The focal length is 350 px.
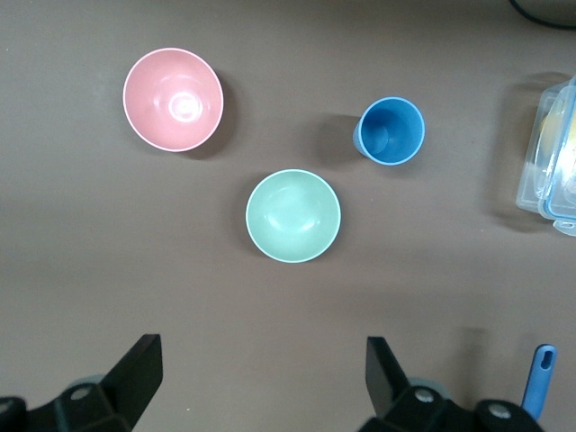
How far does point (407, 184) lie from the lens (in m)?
0.55

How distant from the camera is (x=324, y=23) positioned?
1.671 ft

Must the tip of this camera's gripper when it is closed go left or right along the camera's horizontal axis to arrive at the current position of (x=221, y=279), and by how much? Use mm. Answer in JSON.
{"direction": "left", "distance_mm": 100}

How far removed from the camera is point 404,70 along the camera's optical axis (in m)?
0.52

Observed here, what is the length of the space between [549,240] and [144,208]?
65.7 cm

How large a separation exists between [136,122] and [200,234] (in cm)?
18.8

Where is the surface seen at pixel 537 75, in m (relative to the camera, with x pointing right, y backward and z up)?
(0.378, -0.527, 0.217)

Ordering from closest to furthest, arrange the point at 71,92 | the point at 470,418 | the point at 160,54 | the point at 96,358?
the point at 470,418 → the point at 160,54 → the point at 71,92 → the point at 96,358

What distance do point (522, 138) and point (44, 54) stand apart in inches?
28.93

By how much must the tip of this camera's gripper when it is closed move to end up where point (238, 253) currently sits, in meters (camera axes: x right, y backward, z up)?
(-0.072, -0.397, 0.002)

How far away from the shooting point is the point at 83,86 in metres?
0.52

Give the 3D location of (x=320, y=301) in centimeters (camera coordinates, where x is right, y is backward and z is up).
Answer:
(5.0, -57.5, -13.8)

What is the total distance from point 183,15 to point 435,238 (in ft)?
1.68

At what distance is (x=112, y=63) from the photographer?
1.678ft

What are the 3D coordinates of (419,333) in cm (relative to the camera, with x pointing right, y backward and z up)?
(21.9, -58.7, -19.6)

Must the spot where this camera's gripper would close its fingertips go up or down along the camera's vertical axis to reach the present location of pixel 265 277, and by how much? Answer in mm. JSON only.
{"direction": "down", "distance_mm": 38}

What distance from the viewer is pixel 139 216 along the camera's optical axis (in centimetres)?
54.7

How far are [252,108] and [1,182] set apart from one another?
40.5 centimetres

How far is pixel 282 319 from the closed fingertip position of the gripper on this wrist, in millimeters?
429

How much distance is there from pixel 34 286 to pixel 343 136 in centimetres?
55.1

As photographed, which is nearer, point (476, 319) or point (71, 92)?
point (71, 92)

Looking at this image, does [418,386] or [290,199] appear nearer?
[418,386]

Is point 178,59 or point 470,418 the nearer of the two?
point 470,418

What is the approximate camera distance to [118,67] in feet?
1.68

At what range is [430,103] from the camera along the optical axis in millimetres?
530

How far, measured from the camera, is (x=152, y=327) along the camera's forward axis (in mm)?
576

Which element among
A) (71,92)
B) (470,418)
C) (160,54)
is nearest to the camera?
(470,418)
